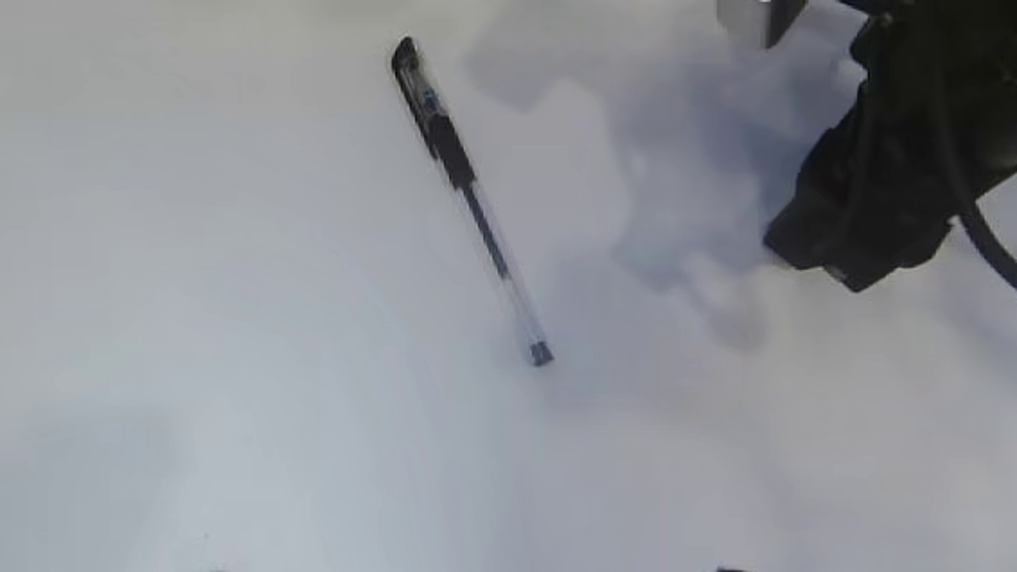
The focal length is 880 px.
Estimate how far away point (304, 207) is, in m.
0.369
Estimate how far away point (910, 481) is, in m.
0.365
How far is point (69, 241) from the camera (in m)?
0.361
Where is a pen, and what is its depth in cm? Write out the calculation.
Position in the image: (424, 103)
Endpoints: (398, 47), (548, 362)
Size in pixels = √((548 - 398)² + (362 - 47)²) = 349 px
Actual size ≈ 14.9 cm
Distance = focal length · actual size / size in pixels = 880 · 14.9 / 349 = 37.6 cm
